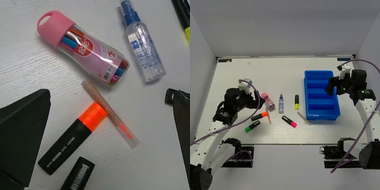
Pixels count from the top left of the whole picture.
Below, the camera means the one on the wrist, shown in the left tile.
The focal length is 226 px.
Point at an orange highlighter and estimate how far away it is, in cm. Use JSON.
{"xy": [74, 137], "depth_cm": 28.9}
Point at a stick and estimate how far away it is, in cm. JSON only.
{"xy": [112, 113], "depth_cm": 31.6}
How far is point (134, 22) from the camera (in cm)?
34.0
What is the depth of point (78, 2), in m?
0.35
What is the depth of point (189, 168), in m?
0.11
